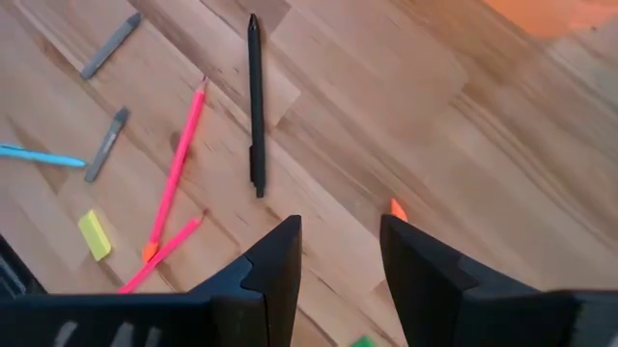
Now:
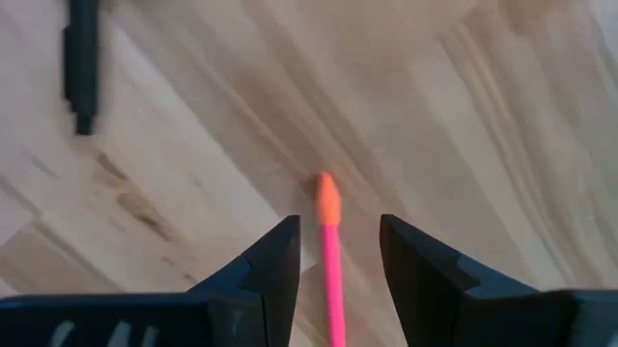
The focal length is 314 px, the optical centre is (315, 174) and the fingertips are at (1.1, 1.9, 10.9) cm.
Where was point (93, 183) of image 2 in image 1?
[265, 225]
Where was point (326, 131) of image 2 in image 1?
[389, 173]
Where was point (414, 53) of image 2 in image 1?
[435, 114]
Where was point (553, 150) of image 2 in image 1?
[565, 157]
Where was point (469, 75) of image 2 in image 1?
[479, 121]
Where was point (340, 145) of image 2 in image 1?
[399, 179]
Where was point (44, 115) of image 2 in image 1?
[240, 191]
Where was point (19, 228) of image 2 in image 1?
[230, 255]
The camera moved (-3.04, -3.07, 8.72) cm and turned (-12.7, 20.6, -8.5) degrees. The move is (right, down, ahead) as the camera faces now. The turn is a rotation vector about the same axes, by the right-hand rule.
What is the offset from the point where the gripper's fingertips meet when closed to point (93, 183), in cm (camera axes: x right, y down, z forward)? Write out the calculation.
In image 1: (265, 225)
Lens distortion: small
Corrected for the turn = (265, 225) rotated by (12.7, -20.6, 8.5) degrees = (135, 138)
Shift in y = 138 - 183 = -45 px
Pixels from centre = 138 - 174 = -36 px
Depth = (focal length * move down - pixels from centre * move ahead) / shift = (314 * (-3.07) - (-36) * 8.72) / (-45) = (-963.98 - (-313.92)) / (-45) = -650.06 / (-45) = 14.4 cm
Right of the camera ≈ -10.4 cm
Down from the camera ≈ 0.4 cm
From the fingertips = (right, down, depth) - fingertips = (-10.4, 0.4, 14.4) - (1.1, 1.9, 10.9) = (-11.5, -1.5, 3.5) cm
Between the fingers? no
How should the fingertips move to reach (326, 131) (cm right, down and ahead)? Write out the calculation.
In image 1: (389, 173)
Lens distortion: small
Corrected for the turn = (389, 173) rotated by (12.7, -20.6, 8.5) degrees = (280, 105)
Shift in x = 280 - 326 = -46 px
Pixels from centre = 280 - 315 = -35 px
Depth = (focal length * move right - pixels from centre * move ahead) / shift = (314 * (-3.04) - (-35) * 8.72) / (-46) = (-954.56 - (-305.2)) / (-46) = -649.36 / (-46) = 14.1 cm
Right of the camera = (x - centre x) * depth / focal length = (326 - 315) * 14.1 / 314 = 0.5 cm
Down from the camera = (y - centre y) * depth / focal length = (131 - 174) * 14.1 / 314 = -1.9 cm
From the fingertips = (right, down, depth) - fingertips = (0.5, -1.9, 14.1) - (1.1, 1.9, 10.9) = (-0.6, -3.8, 3.2) cm
Between the fingers? no
